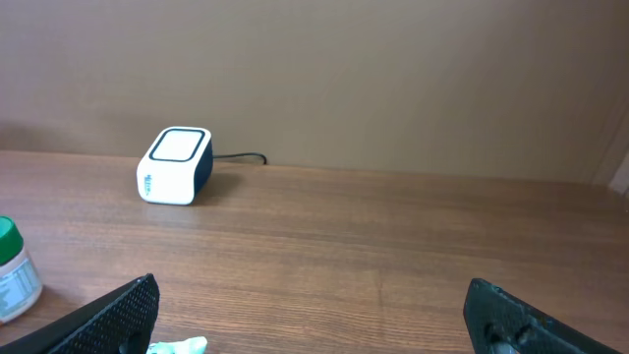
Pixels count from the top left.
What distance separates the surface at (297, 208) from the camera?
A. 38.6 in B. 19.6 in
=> B.
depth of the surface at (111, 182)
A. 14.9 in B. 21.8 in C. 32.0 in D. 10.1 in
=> B.
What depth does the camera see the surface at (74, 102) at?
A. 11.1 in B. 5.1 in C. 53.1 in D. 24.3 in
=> D.
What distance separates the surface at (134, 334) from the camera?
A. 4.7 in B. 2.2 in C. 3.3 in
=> C.
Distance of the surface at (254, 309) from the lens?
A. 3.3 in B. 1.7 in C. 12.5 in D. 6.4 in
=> C.
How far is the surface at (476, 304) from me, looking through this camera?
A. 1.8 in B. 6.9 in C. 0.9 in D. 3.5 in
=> D.
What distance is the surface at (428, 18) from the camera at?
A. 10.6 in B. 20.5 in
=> B.
